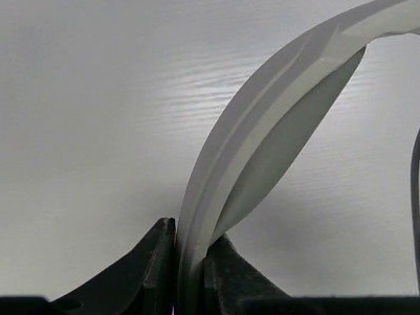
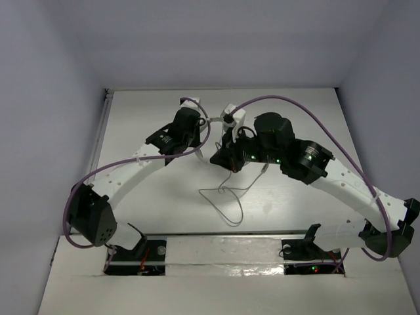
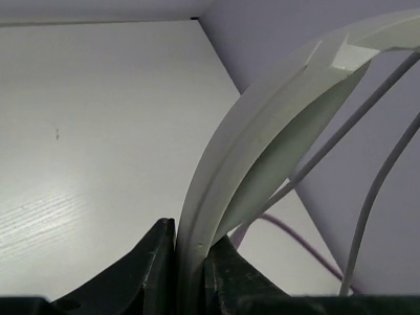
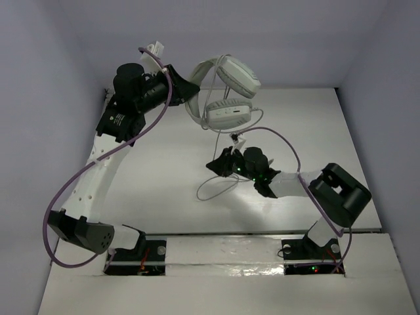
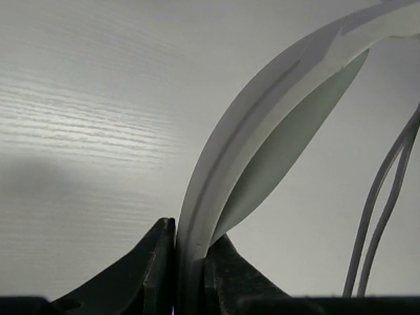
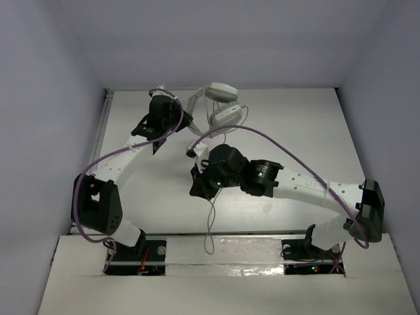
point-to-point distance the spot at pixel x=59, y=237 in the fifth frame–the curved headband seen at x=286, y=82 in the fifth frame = 24.9 cm
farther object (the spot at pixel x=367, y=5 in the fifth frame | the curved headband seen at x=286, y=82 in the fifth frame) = the spot at pixel x=367, y=5 in the fifth frame
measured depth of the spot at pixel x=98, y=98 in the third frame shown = 68.1 cm
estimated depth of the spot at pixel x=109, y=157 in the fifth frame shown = 33.4 cm
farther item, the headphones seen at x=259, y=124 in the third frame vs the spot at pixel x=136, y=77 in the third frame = the spot at pixel x=136, y=77 in the third frame
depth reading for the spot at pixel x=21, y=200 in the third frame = 52.8 cm
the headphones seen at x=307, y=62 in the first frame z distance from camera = 11.0 cm
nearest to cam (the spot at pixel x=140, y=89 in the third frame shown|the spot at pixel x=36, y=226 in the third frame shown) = the spot at pixel x=36, y=226 in the third frame shown
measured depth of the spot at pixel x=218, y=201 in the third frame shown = 10.8 cm
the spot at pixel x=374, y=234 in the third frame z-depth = 82.5 cm
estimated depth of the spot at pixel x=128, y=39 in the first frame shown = 33.2 cm
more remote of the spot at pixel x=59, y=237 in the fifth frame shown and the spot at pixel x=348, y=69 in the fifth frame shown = the spot at pixel x=59, y=237 in the fifth frame shown
